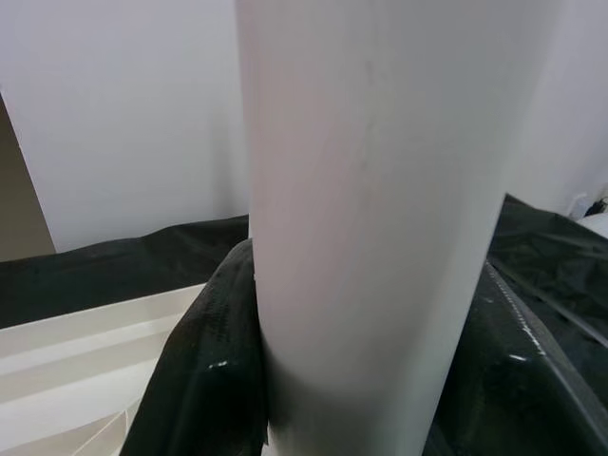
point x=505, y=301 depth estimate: 2.5 inches
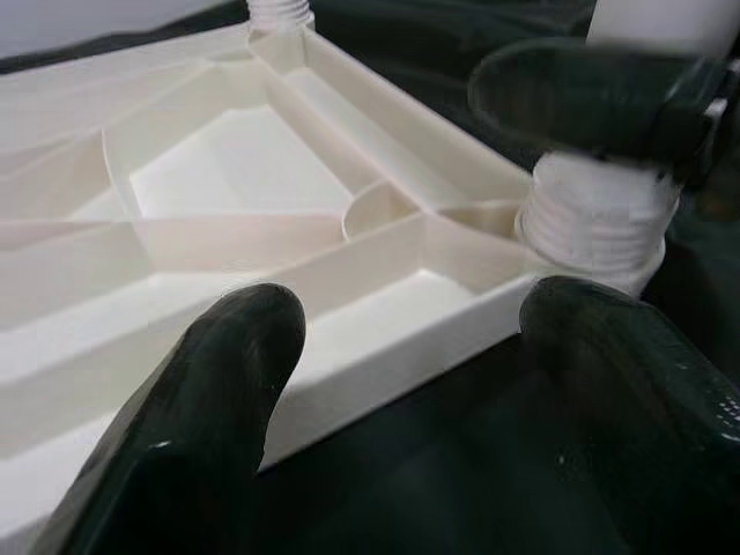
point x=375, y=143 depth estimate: 12.1 inches
